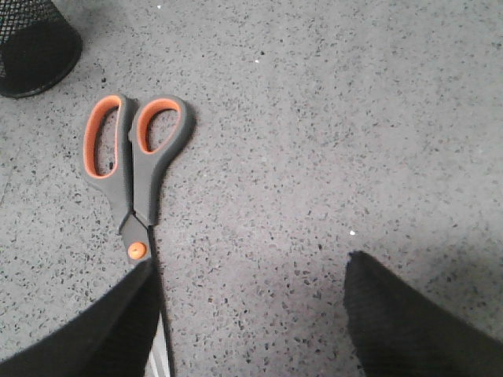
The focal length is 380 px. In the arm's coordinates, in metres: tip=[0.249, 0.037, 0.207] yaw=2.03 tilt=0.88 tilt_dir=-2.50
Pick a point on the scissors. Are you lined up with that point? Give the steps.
Scissors: at (131, 186)
Going straight down, the gripper lands at: (297, 327)
Error right in the picture ≈ -0.097 m
Error up in the picture ≈ 0.089 m
Picture right, in the arm's axes = (cos(yaw), sin(yaw)) = (cos(2.03), sin(2.03)) = (-0.443, 0.896)
Picture up, in the arm's axes = (-sin(yaw), cos(yaw)) = (-0.896, -0.443)
Move = error right × picture right + error up × picture up = -0.097 × (-0.443, 0.896) + 0.089 × (-0.896, -0.443) = (-0.037, -0.126) m
Goal = tip + move = (0.249, 0.037) + (-0.037, -0.126) = (0.212, -0.089) m
Length of the move = √((-0.037)² + (-0.126)²) = 0.131 m
Lined up (within 0.02 m)? 0.131 ≥ 0.02, so no
